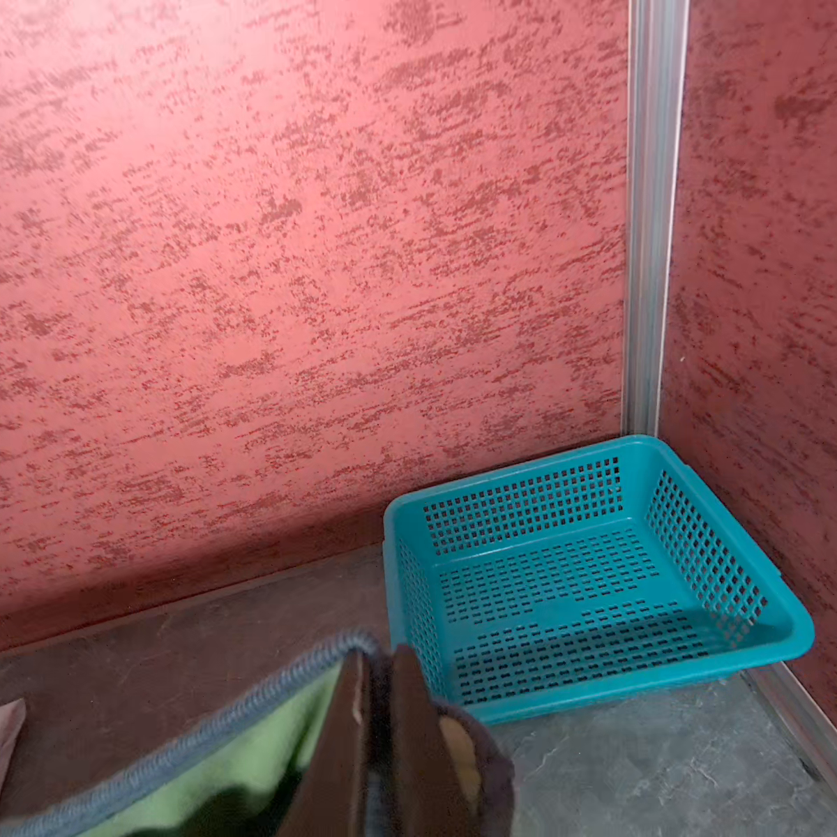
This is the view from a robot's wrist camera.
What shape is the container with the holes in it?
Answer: Rectangular
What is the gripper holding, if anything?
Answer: A green cloth with a grey-blue edge
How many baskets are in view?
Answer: One
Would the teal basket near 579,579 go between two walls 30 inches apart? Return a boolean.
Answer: True
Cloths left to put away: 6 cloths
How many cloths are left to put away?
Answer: 6 cloths
